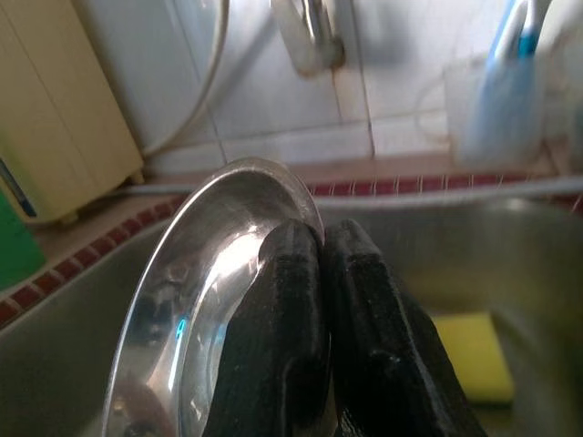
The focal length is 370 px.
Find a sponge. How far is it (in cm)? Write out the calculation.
Pixel: (468, 337)
Edges: (460, 315), (490, 401)
Apparent span = √((490 - 460)² + (401 - 315)²) = 91 px
True span ≈ 6.8 cm
Distance = focal length · true span / apparent span = 370 · 6.8 / 91 = 27.6 cm
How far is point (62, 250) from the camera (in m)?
0.349
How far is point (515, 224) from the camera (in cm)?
25.4
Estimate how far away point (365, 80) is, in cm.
34.5
